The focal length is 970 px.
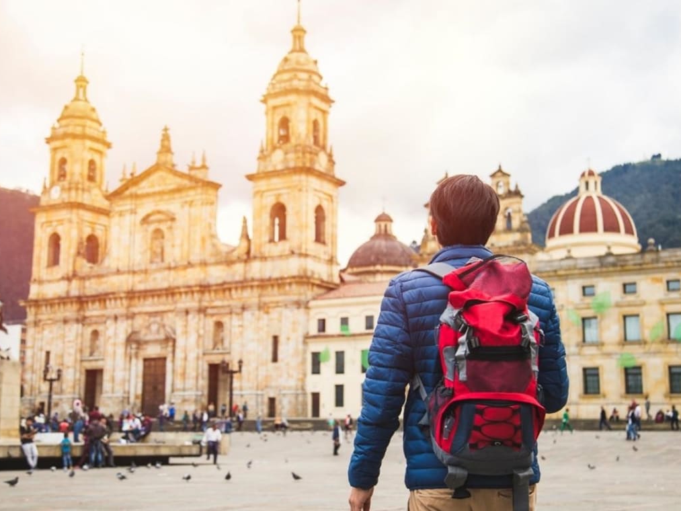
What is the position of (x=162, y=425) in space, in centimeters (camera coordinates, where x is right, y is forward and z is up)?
(-955, 5172, -913)

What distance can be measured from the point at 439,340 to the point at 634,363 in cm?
4864

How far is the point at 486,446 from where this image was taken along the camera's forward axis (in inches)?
123

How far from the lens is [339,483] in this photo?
15110mm

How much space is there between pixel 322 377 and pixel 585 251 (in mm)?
17120

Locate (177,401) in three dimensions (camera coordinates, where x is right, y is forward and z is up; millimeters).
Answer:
(-9920, 58622, -8838)

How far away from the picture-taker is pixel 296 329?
185 feet

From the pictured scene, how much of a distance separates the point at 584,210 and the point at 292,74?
19.7 m

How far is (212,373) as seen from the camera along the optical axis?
58705 millimetres

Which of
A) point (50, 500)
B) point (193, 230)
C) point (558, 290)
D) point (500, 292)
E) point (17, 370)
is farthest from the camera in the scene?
point (193, 230)

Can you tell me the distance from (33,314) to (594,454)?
50926mm

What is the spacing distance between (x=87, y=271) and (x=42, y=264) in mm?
4619

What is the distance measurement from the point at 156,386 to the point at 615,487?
49596mm

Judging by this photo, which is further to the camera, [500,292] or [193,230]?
[193,230]

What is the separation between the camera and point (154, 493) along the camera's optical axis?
12.6 metres

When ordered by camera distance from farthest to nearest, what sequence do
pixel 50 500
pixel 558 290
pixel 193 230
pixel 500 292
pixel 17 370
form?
pixel 193 230, pixel 558 290, pixel 17 370, pixel 50 500, pixel 500 292

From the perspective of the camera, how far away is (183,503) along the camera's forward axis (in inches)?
424

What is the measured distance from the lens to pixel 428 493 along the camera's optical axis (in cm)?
332

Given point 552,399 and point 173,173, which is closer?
point 552,399

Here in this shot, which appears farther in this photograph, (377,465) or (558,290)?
(558,290)

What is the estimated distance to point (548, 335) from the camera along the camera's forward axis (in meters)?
3.63

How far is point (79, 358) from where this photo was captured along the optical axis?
64.7 m

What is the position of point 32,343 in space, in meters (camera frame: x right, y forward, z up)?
(-21.53, 67.41, -6.14)
